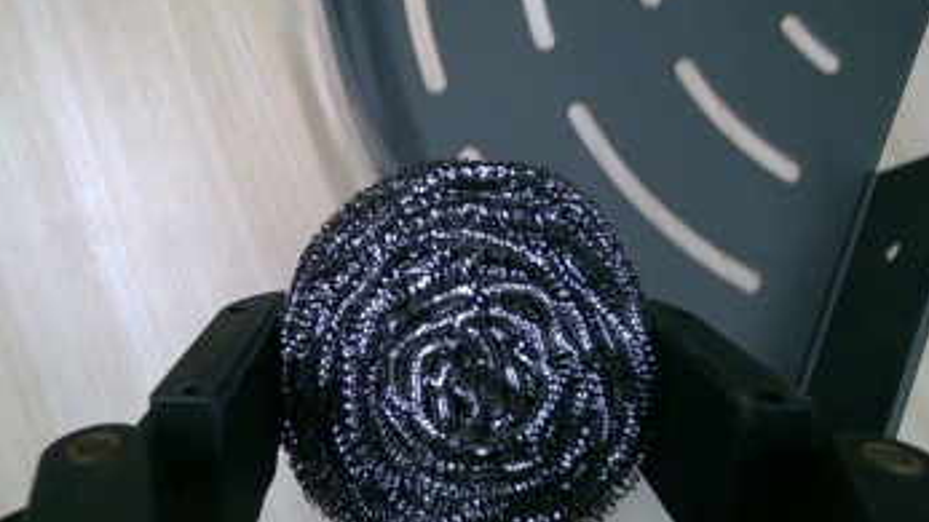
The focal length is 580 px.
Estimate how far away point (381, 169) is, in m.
0.192
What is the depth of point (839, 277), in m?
0.188
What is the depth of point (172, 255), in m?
0.192
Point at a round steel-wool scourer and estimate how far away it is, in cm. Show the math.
Pixel: (469, 360)
Edge pixels: (285, 371), (652, 362)
Apparent size = √((652 - 285)² + (371 - 362)²) = 367 px
Physical size ≈ 4.5 cm
Distance = focal length × physical size / apparent size = 580 × 4.5 / 367 = 7.1 cm
